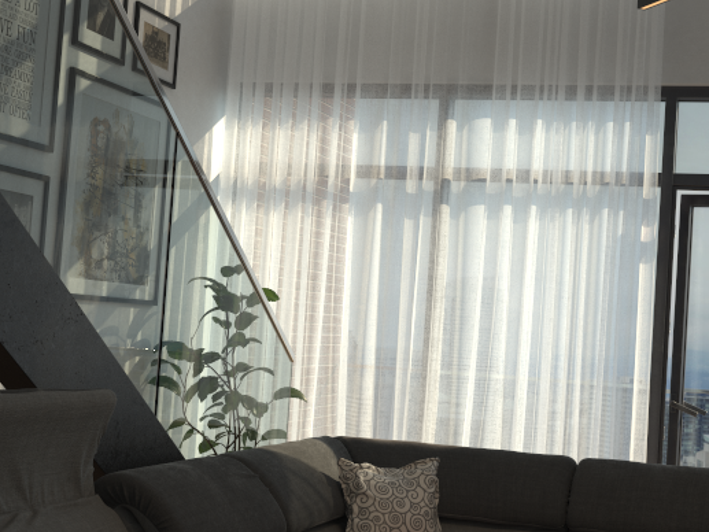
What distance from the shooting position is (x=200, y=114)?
647 cm

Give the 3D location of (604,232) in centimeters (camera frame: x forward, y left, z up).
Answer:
(598, -124, 17)

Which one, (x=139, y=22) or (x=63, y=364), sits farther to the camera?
(x=139, y=22)

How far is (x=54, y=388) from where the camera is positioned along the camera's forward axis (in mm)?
2997

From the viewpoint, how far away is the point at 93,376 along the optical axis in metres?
3.39

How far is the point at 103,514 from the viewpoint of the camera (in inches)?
123

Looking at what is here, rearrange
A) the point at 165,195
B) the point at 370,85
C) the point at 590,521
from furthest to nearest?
the point at 370,85
the point at 590,521
the point at 165,195

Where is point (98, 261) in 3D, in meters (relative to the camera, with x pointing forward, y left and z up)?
(3.46, 0.71, 0.01)

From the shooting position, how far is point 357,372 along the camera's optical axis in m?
6.29

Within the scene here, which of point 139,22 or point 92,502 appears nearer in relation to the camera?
point 92,502

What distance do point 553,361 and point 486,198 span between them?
881 mm

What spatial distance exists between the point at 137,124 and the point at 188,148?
307mm

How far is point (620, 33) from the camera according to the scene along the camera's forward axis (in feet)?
19.3

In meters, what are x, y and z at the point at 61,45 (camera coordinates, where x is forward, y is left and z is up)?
(3.25, 0.76, 0.57)

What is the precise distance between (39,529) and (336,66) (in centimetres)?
390

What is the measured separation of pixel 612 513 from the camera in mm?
4122

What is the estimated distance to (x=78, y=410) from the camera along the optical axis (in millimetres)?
3046

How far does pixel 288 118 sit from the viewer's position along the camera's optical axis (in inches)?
253

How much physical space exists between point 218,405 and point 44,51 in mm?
1484

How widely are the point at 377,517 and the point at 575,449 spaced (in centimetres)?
195

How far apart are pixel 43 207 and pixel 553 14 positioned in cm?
350

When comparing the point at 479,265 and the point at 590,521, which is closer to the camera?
the point at 590,521

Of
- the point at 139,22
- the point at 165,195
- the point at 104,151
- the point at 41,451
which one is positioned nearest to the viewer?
the point at 41,451
